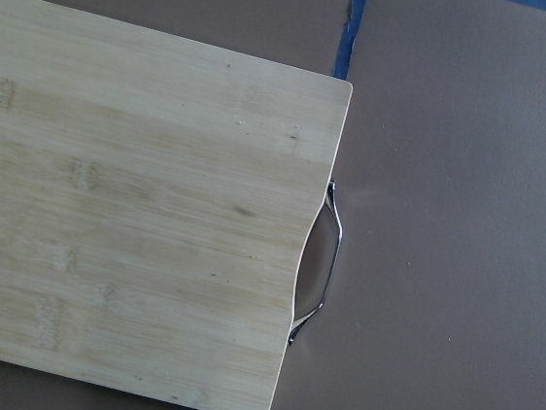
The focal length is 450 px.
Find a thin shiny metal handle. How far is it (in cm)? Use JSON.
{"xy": [328, 201], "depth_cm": 31.0}
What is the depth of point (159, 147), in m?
0.29
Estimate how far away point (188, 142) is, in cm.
29.5
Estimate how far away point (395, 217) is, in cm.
31.3
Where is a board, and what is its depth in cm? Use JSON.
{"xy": [167, 159], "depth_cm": 29.5}
